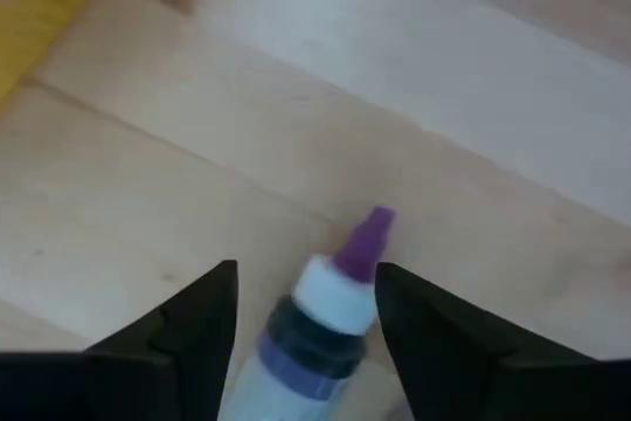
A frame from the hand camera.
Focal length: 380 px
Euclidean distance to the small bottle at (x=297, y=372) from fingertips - 0.033 m
